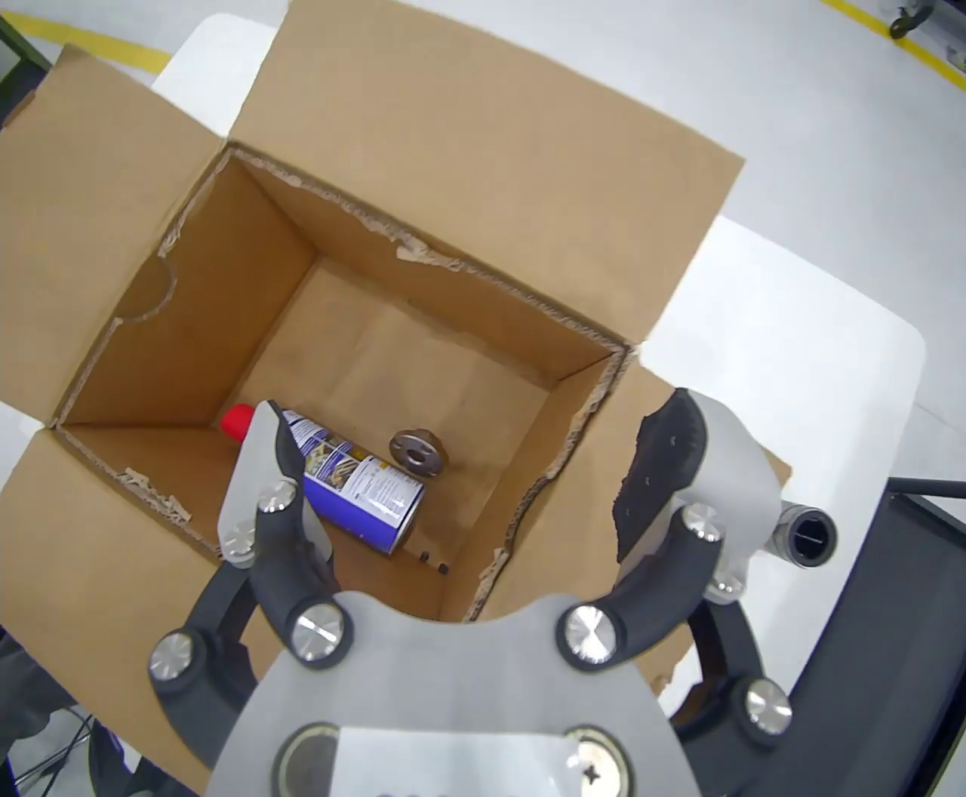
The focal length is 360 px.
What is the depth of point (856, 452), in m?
0.349
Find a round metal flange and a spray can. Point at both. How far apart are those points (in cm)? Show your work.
Round metal flange: pixel (417, 449), depth ≈ 32.7 cm
Spray can: pixel (357, 490), depth ≈ 29.8 cm
Difference in the image plane ≈ 5.4 cm
Depth difference = 32.7 − 29.8 = 2.9 cm
Straight-line distance = √(difference in the image plane² + depth difference²) = √(5.4² + 2.9²) = 6.1 cm
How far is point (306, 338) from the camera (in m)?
0.378
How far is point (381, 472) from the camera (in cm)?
31.3
